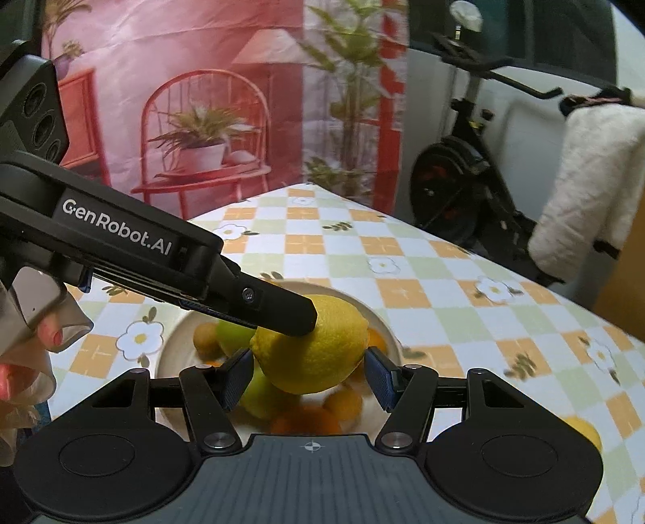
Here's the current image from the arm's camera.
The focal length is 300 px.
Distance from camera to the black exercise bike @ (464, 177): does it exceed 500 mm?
Yes.

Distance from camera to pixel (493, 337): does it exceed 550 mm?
No.

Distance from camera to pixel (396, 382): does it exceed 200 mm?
No.

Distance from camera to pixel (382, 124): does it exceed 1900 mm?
No.

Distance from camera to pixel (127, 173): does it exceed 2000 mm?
No.

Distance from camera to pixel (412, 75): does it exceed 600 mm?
Yes.

